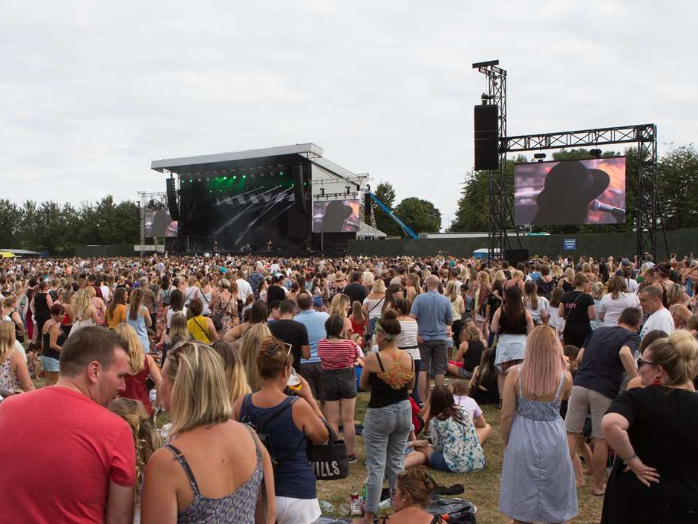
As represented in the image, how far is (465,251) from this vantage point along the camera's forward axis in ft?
133

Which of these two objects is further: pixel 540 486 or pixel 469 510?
pixel 469 510

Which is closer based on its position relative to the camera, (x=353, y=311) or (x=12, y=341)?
(x=12, y=341)

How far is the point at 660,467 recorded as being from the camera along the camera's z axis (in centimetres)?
352

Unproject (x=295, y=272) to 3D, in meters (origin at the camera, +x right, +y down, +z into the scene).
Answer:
(-1.18, 0.23, 15.62)

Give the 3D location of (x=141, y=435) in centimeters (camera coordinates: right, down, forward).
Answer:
(-93, 78, 311)

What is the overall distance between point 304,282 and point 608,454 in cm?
819

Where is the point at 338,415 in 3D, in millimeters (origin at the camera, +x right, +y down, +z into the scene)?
(-107, 1432, 6648)

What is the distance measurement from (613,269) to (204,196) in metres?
31.5

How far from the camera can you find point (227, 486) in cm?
218

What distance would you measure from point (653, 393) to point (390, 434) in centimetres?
215

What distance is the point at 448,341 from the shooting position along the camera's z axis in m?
8.42

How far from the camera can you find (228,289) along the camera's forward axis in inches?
491

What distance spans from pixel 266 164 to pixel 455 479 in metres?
35.9

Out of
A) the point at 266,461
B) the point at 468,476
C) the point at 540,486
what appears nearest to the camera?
the point at 266,461

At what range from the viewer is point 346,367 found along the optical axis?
6371mm

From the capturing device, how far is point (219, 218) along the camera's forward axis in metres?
43.2

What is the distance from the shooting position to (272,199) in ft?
134

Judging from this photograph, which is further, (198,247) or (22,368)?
(198,247)

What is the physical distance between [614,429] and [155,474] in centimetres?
230

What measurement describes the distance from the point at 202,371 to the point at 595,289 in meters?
9.84

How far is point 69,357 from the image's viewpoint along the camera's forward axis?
215 cm

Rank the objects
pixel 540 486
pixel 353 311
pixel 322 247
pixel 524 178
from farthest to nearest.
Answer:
pixel 322 247
pixel 524 178
pixel 353 311
pixel 540 486
